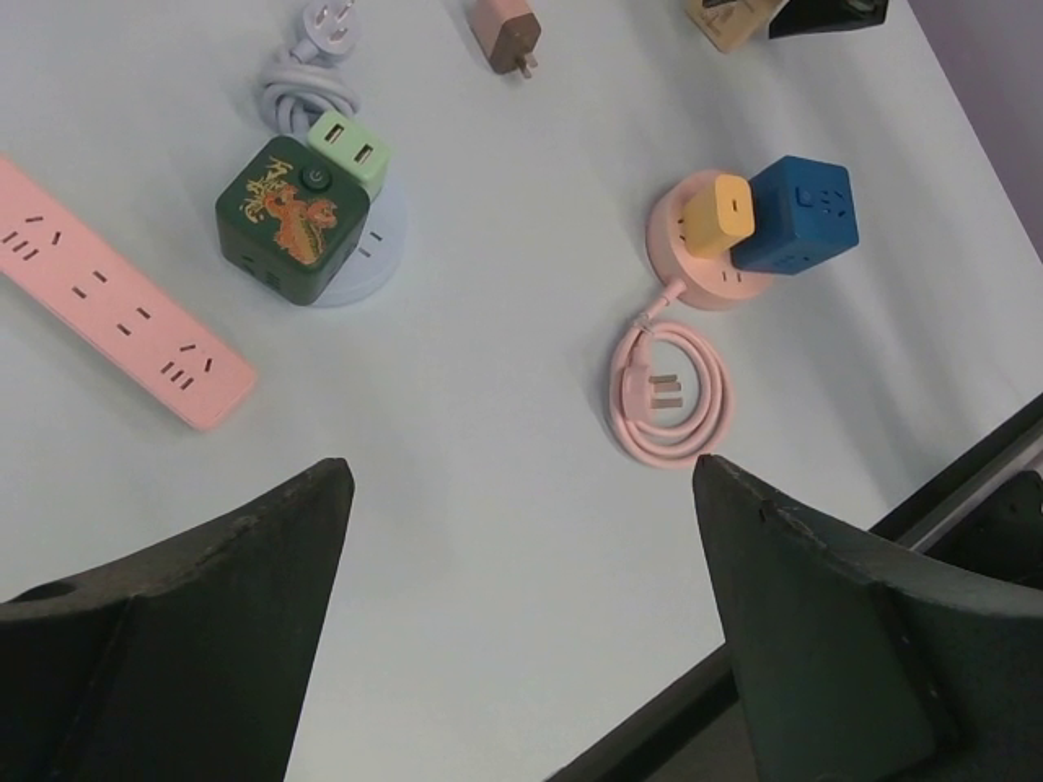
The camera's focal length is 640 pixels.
Sweeping the blue cube at (802, 196) closer to the dark green cube socket: fingers go on which side of the blue cube at (802, 196), left or right, in the camera view?
Right
If the dark green cube socket were pulled directly toward the long pink power strip, would it move to the left or right in the image?
Left
Poking the blue cube at (802, 196) so it drifts toward the long pink power strip: right or left side, as the camera sees it?
Right
